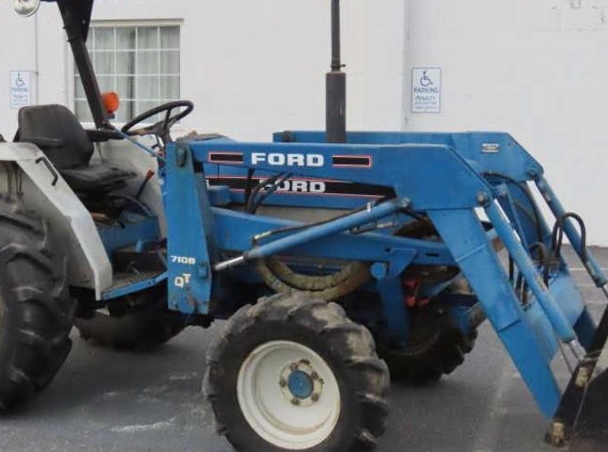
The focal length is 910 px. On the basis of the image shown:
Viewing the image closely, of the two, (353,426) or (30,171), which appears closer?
(353,426)

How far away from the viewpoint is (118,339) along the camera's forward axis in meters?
5.64

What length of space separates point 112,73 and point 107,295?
7.13 metres

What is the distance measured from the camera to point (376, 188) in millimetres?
4330

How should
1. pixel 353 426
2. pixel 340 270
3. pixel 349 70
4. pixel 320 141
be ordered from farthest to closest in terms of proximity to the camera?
pixel 349 70
pixel 320 141
pixel 340 270
pixel 353 426

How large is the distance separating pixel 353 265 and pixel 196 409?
1.24 metres

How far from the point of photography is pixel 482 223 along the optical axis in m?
3.81

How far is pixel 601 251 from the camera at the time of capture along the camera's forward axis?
8993 millimetres

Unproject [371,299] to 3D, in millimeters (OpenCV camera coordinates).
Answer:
(330, 358, 4460)

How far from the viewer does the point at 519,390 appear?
5036 millimetres

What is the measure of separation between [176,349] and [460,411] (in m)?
1.96

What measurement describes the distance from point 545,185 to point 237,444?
2.06 m

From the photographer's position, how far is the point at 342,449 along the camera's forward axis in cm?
359

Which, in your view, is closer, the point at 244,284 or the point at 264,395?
the point at 264,395

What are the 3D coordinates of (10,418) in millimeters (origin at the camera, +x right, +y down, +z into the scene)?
(-1445, 951, 4475)

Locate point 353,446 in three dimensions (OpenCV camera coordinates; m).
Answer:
(0.20, 0.86, 3.57)

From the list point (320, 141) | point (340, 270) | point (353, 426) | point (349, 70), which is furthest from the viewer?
point (349, 70)

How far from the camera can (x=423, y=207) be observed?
3.71 metres

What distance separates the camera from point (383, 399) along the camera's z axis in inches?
140

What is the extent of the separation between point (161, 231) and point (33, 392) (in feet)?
3.82

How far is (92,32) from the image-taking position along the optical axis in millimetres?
11106

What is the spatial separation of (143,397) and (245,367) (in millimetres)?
1355
